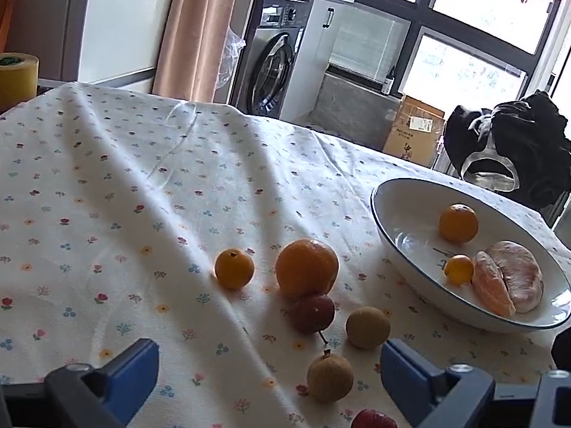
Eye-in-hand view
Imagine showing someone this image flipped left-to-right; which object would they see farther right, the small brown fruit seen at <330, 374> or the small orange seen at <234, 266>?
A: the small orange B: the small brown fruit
A
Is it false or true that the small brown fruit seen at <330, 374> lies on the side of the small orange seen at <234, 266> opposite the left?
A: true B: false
A
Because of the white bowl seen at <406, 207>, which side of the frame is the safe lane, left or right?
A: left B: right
A
